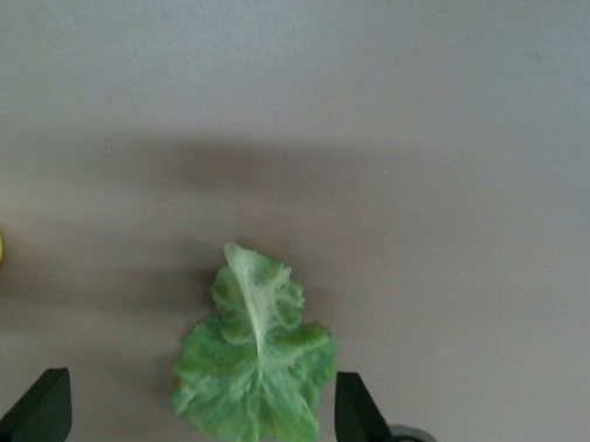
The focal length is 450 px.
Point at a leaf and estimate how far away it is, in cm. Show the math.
Location: (252, 368)
Edges: (194, 328), (328, 381)
Span in pixels = sqrt((328 - 194)^2 + (381 - 328)^2) = 144 px
Real span ≈ 10.7 cm
Depth = focal length * real span / span in pixels = 450 * 10.7 / 144 = 33.4 cm
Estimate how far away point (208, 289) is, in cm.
31.5
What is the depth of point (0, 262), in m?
0.30
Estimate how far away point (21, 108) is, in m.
0.27
